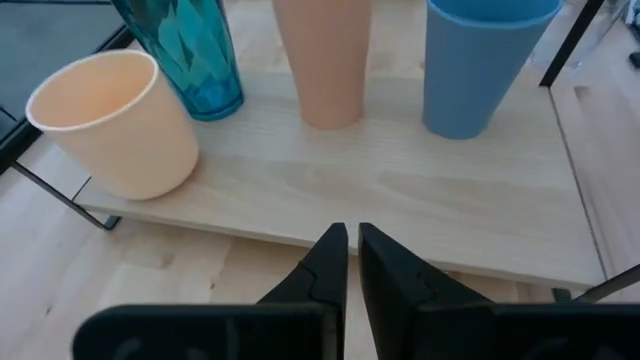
Q1. From the camera's view, is it false that the blue cup located at [483, 31] is to the right of the gripper?
A1. no

Q2. If the gripper sweeps from the far right of the camera view to the far left, does it pass the blue cup located at [483, 31] before or after passing its current position?
A2. before

